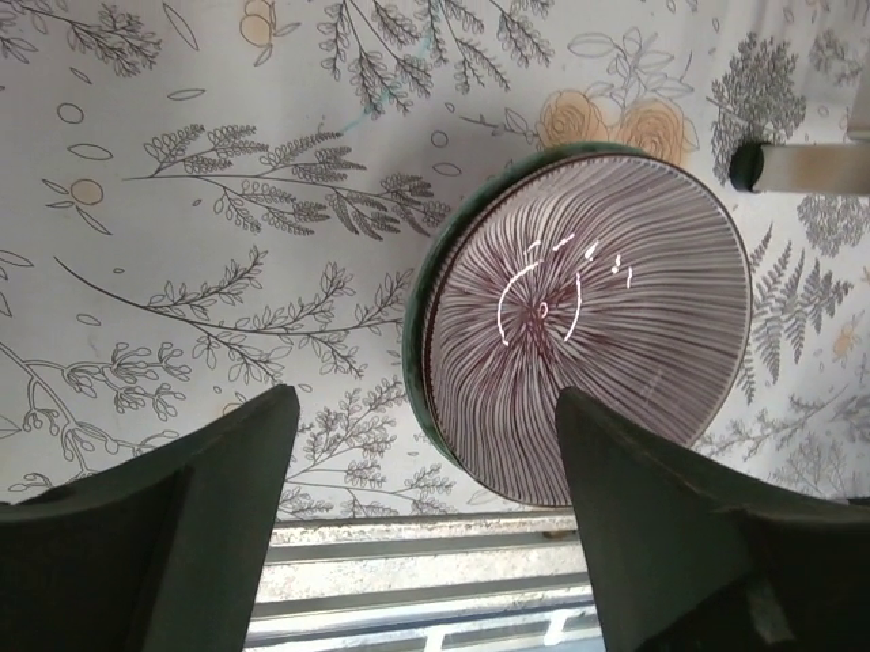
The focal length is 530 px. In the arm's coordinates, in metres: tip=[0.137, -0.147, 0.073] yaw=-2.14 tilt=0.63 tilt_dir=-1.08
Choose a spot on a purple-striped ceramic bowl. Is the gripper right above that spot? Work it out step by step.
Purple-striped ceramic bowl: pixel (600, 281)
Going straight down, the gripper lands at: (419, 393)
Gap right in the picture ≈ 0.084 m
Gap up in the picture ≈ 0.018 m
Picture right, in the arm's axes = (cos(yaw), sin(yaw)) = (cos(-2.14), sin(-2.14)) = (-0.539, -0.842)
Picture up, in the arm's axes = (-sin(yaw), cos(yaw)) = (0.842, -0.539)
Move = gap right · picture right + gap up · picture up = 0.084 · (-0.539, -0.842) + 0.018 · (0.842, -0.539) = (-0.030, -0.080) m
Goal = tip + move = (0.137, -0.147) + (-0.030, -0.080) = (0.107, -0.227) m
Length of the move = √((-0.030)² + (-0.080)²) = 0.085 m
Lined up (within 0.02 m)? 0.085 ≥ 0.02, so no
